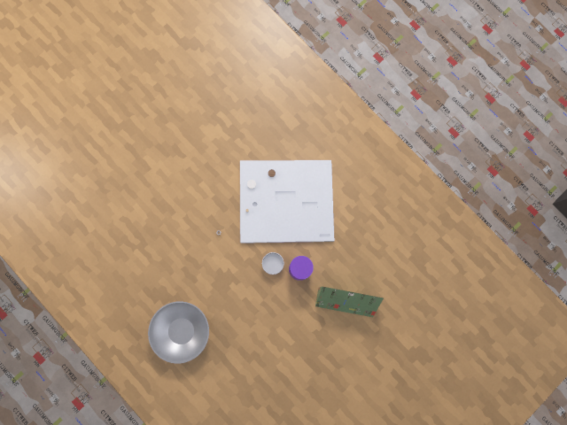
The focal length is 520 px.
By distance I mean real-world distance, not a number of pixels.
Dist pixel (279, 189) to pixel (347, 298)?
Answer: about 30.0 centimetres
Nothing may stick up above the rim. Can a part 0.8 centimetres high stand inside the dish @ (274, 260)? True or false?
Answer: true
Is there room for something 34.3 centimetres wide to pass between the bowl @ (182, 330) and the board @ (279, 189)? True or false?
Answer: false
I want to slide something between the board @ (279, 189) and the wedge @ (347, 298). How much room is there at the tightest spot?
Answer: about 10.7 centimetres
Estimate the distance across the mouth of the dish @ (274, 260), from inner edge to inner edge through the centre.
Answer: about 4.8 centimetres
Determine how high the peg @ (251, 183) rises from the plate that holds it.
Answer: about 0.6 centimetres
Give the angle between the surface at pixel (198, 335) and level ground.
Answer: about 34 deg
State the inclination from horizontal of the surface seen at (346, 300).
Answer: about 63 deg
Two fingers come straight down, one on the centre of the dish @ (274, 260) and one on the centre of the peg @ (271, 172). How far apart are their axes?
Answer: about 21.4 centimetres
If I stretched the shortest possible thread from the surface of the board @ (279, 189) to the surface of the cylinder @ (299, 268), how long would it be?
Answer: about 3.8 centimetres
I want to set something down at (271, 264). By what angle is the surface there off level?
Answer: about 0 deg
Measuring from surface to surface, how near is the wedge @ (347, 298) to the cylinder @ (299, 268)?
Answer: about 3.5 centimetres
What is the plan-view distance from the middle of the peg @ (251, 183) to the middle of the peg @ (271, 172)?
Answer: about 5.5 centimetres
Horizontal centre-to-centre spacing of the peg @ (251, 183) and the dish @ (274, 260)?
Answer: about 19.4 centimetres
